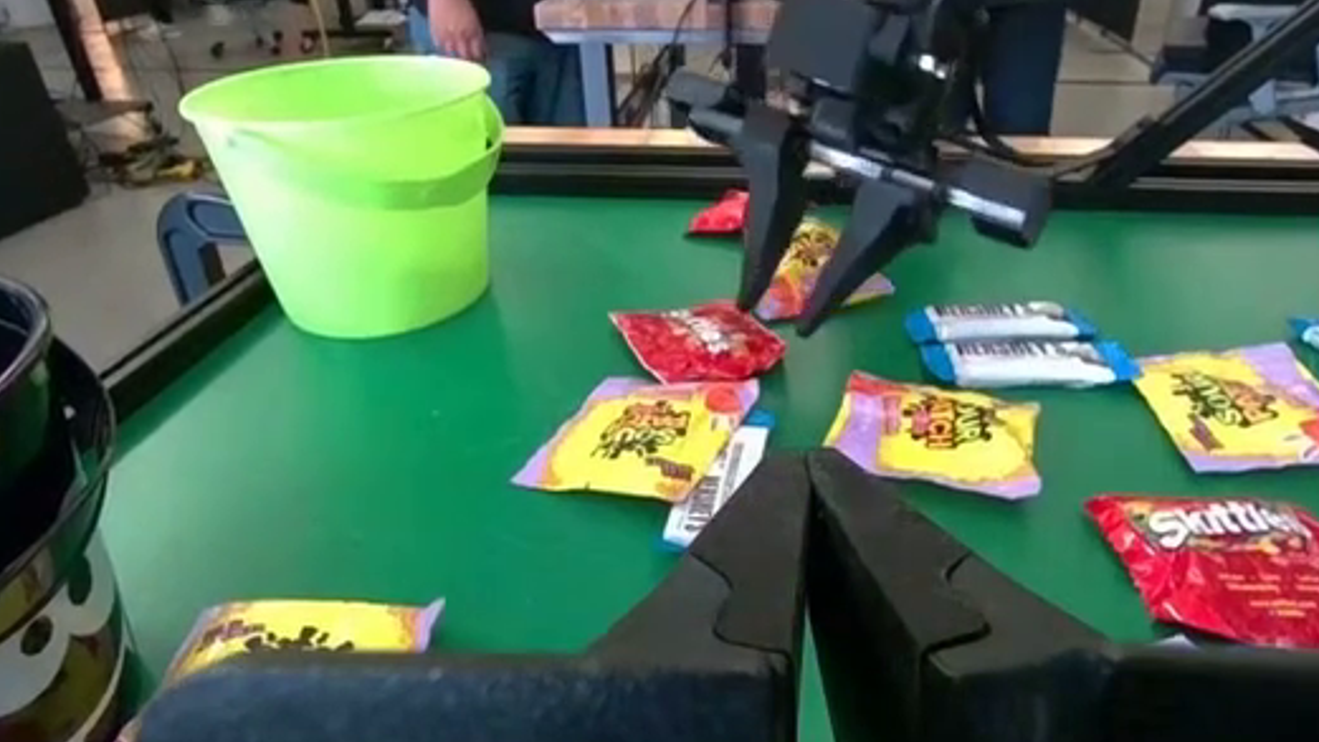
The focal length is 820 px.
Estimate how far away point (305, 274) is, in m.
0.400
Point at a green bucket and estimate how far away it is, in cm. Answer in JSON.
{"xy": [355, 140], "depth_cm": 35.8}
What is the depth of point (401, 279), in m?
0.409
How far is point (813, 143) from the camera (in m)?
0.367
